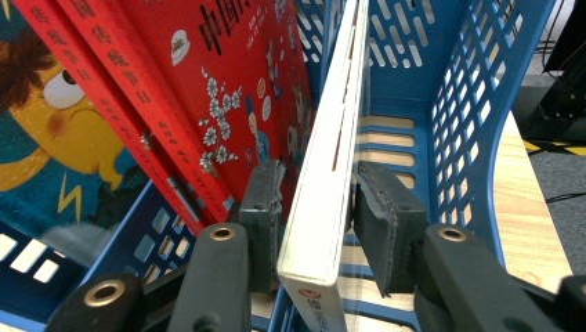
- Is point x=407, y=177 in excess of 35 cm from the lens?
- Nope.
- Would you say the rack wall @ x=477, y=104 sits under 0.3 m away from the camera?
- Yep.
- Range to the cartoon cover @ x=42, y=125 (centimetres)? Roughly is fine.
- It's 15 cm away.
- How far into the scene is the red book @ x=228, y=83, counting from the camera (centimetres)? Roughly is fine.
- Roughly 12 cm.
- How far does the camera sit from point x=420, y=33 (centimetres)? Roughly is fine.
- That's 24 cm.
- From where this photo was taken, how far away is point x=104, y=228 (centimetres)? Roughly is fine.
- Estimated at 18 cm.
